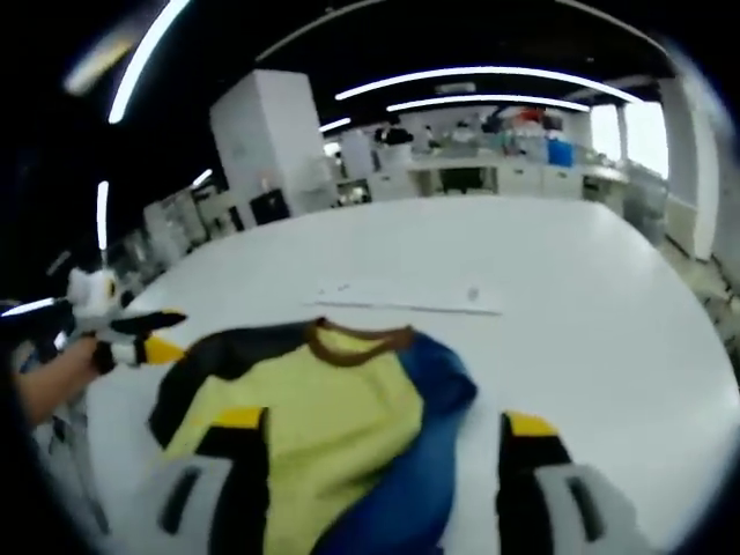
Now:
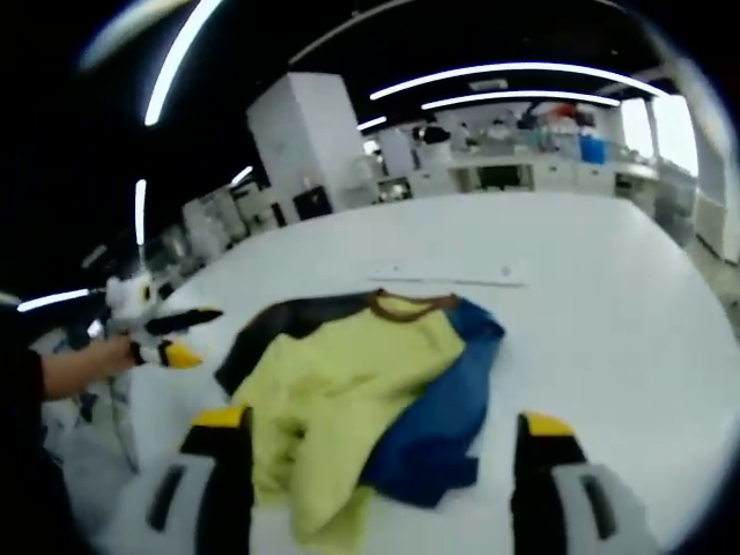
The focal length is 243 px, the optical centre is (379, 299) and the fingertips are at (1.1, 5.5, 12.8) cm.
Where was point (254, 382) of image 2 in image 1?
[185, 434]
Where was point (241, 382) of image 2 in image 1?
[174, 432]
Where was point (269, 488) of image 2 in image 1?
out of view
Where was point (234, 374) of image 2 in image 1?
[164, 423]
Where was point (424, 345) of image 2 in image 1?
[373, 400]
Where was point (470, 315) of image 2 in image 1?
[430, 359]
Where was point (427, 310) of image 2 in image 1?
[376, 350]
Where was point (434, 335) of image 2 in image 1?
[384, 388]
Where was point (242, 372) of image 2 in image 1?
[173, 422]
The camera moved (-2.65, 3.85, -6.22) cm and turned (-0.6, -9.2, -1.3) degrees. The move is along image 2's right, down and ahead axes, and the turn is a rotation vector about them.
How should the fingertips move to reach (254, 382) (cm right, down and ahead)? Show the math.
In image 1: (185, 434)
Lens distortion: too large to triangulate
Depth ≈ 26.1 cm
Right of the camera ≈ -15.4 cm
Down from the camera ≈ 10.3 cm
From the fingertips = (right, down, depth) - fingertips = (-15.4, 10.3, 26.1) - (1.1, 5.5, 12.8) = (-16.5, 4.8, 13.3) cm
Between the fingers? no
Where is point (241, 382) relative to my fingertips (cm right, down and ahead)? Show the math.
In image 1: (174, 432)
Lens distortion: too large to triangulate
Depth ≈ 27.3 cm
Right of the camera ≈ -18.4 cm
Down from the camera ≈ 11.0 cm
From the fingertips = (right, down, depth) - fingertips = (-18.4, 11.0, 27.3) - (1.1, 5.5, 12.8) = (-19.5, 5.5, 14.5) cm
Between the fingers? no
